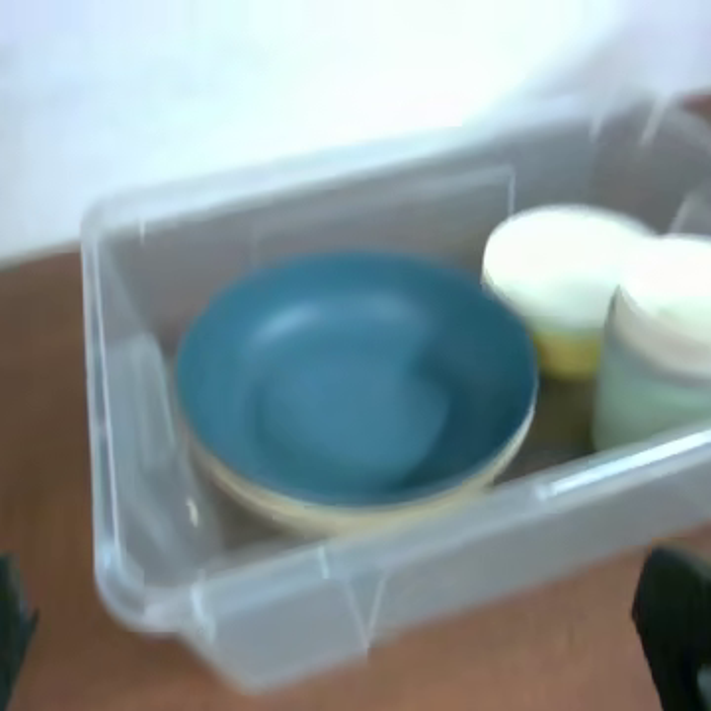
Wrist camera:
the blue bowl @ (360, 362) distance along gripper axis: 31 cm
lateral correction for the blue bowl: right
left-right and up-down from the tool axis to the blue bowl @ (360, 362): right 1 cm / down 12 cm
